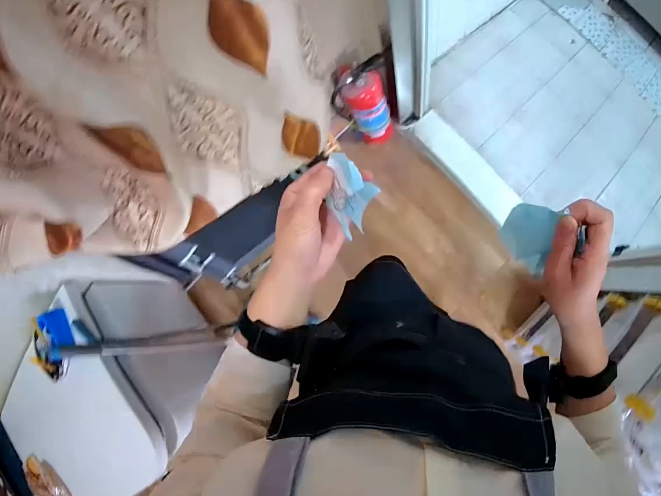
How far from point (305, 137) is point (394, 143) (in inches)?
24.15

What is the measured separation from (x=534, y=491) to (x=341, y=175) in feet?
0.898

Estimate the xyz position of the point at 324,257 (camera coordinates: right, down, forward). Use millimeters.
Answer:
(-5, 8, 333)

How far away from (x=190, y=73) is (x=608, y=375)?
741 millimetres

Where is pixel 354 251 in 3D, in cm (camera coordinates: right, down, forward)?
(9.4, 1.3, 142.1)

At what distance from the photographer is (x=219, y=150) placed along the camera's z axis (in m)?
0.738

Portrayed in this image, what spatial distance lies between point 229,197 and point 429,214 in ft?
2.453

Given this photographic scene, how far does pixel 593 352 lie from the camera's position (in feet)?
0.879

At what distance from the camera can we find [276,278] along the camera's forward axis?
0.322 meters

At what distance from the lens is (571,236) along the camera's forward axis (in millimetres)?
243

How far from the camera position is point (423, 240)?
130.0 centimetres

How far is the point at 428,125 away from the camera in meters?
1.364

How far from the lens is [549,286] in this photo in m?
0.273

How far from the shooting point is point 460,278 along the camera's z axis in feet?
4.082

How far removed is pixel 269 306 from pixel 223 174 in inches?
21.52

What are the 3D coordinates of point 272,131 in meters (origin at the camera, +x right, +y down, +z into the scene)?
(-0.130, -0.260, 0.762)

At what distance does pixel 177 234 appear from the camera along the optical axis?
0.752 m
